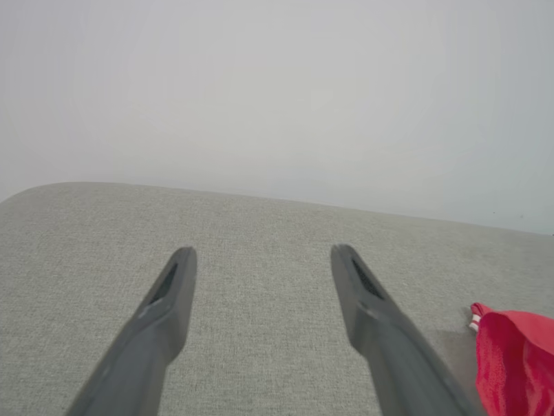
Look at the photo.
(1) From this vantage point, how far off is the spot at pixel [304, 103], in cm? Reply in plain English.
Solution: The camera sees the spot at pixel [304, 103] at a depth of 58.2 cm.
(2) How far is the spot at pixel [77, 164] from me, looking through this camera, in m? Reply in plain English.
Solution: The camera is separated from the spot at pixel [77, 164] by 0.602 m.
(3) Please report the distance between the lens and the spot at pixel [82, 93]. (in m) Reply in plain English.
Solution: The spot at pixel [82, 93] appears at a camera distance of 0.540 m.
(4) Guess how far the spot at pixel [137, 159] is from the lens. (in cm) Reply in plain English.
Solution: The depth of the spot at pixel [137, 159] is 60.6 cm.
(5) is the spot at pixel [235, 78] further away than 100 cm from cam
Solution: no
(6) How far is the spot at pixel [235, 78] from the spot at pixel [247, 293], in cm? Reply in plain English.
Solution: The distance separating the spot at pixel [235, 78] and the spot at pixel [247, 293] is roughly 38.6 cm.
